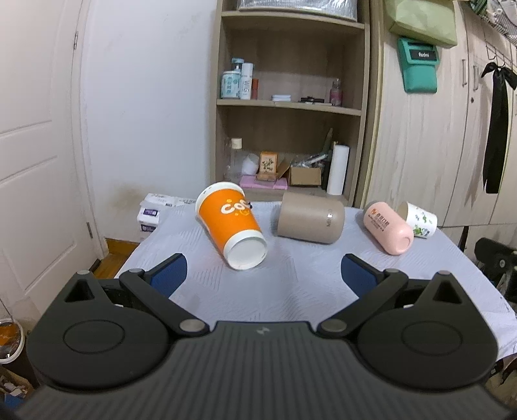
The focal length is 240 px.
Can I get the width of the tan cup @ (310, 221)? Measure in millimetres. approx. 74 millimetres
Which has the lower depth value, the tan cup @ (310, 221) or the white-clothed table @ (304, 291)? the white-clothed table
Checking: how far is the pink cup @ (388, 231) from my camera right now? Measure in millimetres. approx. 353 millimetres
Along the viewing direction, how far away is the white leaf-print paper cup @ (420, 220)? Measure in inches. approx. 15.5 inches
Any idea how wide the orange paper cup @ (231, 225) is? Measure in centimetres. approx. 7.1 centimetres
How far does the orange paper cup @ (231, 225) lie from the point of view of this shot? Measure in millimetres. approx. 316 millimetres
